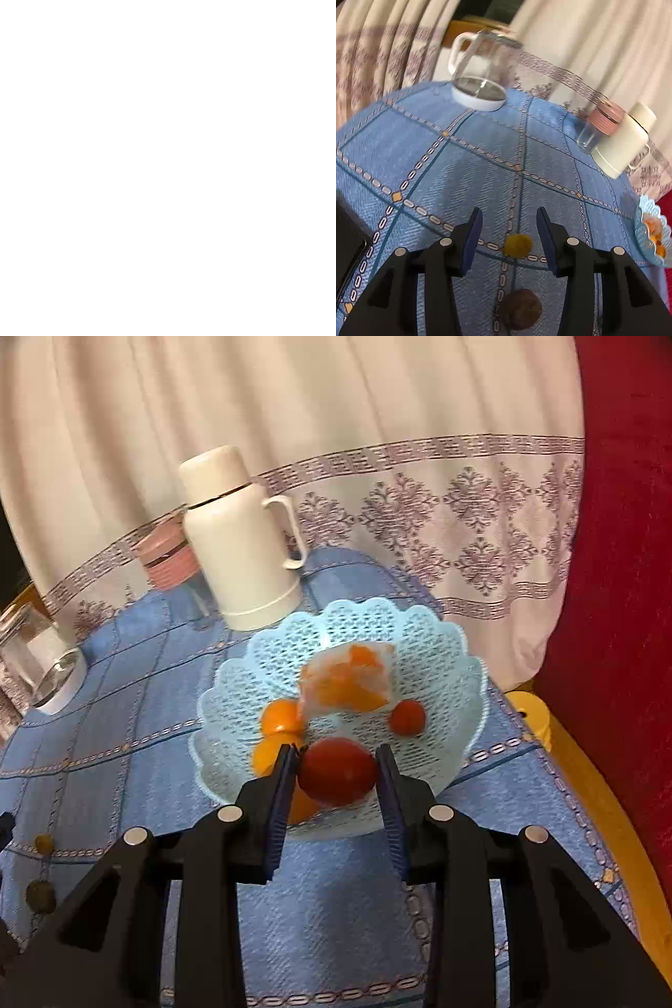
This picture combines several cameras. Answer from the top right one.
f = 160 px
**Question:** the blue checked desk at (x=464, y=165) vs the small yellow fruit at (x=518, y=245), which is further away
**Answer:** the blue checked desk

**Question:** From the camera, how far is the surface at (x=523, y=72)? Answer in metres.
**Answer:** 0.484 meters

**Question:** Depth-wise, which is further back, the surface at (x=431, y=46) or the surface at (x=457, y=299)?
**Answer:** the surface at (x=431, y=46)

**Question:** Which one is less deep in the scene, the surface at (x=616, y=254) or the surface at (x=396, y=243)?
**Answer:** the surface at (x=616, y=254)

